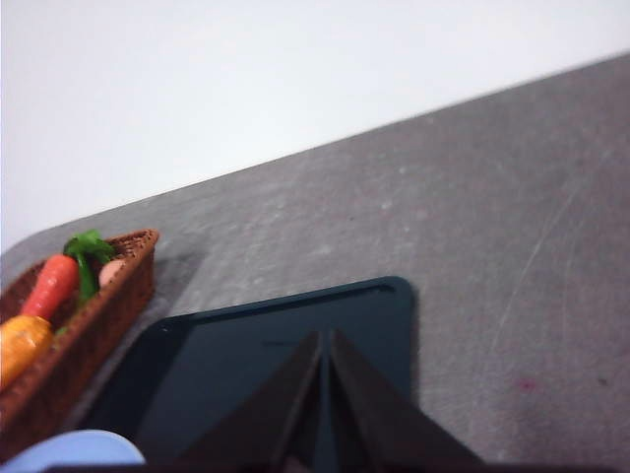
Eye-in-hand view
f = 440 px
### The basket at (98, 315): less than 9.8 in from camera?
No.

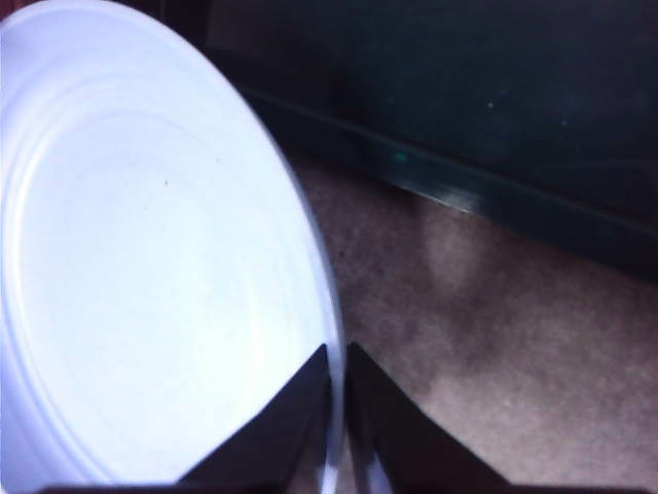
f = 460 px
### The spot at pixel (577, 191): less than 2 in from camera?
No.

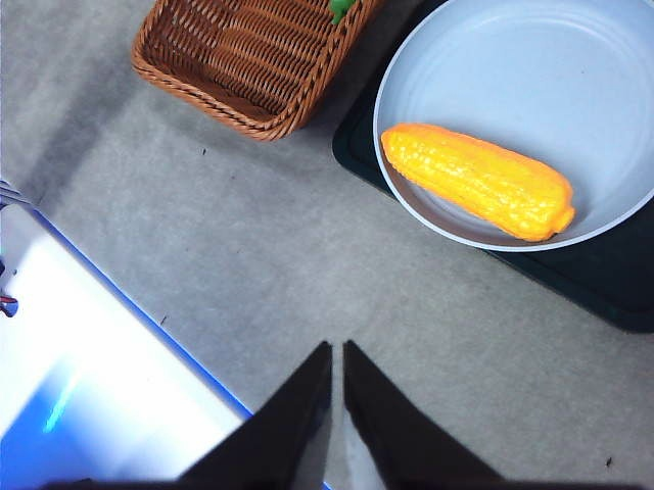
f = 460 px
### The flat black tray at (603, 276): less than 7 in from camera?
No.

